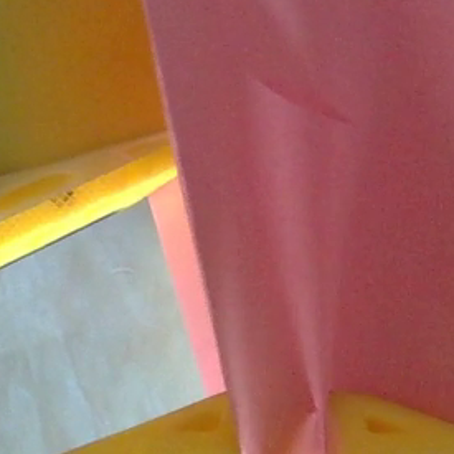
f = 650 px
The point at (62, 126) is 5 cm above the table.
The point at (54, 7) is 5 cm above the table.
